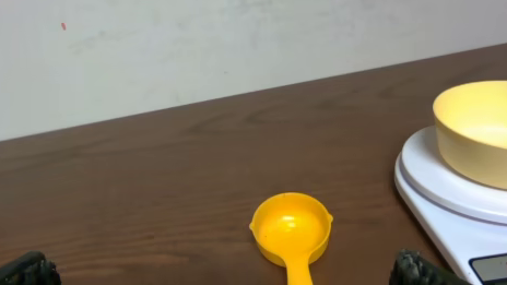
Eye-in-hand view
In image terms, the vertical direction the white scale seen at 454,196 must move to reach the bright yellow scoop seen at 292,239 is down.
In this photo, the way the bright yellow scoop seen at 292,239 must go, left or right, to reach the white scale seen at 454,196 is right.
